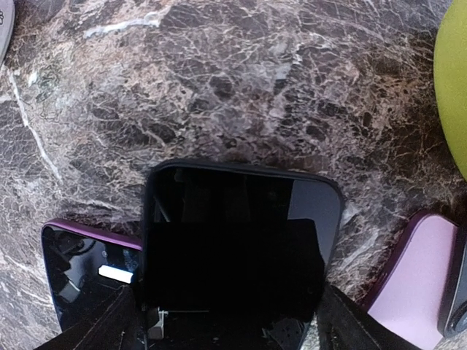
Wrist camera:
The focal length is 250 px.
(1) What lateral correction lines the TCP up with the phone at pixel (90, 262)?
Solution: My estimate is 63 mm left.
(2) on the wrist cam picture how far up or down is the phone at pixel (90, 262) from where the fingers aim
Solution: Roughly 9 mm up.
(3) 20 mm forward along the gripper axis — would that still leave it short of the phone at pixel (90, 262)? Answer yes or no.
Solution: no
